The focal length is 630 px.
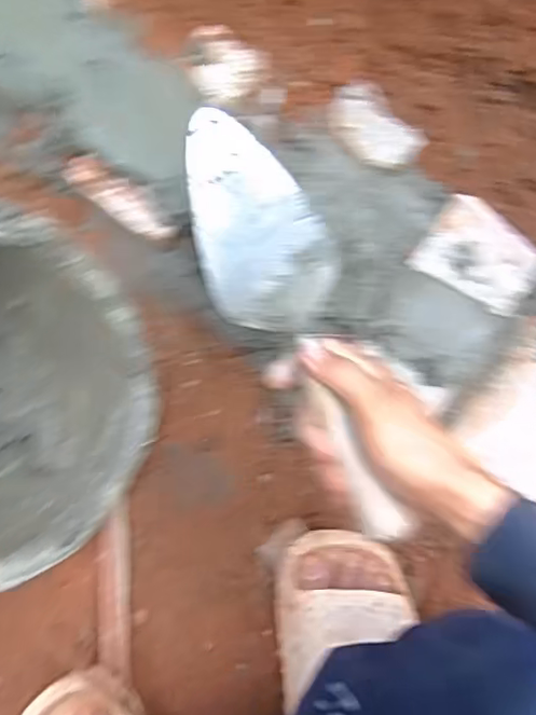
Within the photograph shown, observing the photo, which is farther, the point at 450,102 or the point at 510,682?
the point at 450,102

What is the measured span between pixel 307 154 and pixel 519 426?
1.061ft

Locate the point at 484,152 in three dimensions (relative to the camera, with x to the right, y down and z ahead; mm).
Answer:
(215, -203, 608)

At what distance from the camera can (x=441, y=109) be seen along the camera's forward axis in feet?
1.99

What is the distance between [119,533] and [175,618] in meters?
0.10

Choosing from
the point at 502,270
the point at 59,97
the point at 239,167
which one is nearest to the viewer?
the point at 239,167

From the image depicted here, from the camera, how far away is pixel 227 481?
1.978 feet

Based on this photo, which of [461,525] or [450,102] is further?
[450,102]

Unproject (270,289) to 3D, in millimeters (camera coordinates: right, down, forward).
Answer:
(2, -50, 458)

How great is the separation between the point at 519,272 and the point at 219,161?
0.33 m

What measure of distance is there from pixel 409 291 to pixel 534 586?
10.76 inches

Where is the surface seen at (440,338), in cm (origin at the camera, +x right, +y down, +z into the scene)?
(15.4, -1.7, 55.5)

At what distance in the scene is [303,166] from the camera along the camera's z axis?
1.842 ft

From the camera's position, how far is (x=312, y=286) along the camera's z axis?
1.516 feet

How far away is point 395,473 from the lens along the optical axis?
0.38 meters

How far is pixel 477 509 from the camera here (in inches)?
14.54

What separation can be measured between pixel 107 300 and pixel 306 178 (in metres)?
0.21

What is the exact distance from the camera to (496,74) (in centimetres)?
56.7

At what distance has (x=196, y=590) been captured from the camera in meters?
0.60

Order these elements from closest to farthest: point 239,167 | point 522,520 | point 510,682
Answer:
point 510,682 < point 522,520 < point 239,167

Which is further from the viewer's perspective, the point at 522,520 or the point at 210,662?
the point at 210,662

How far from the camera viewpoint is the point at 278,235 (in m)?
0.45

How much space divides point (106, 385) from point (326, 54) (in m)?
0.39
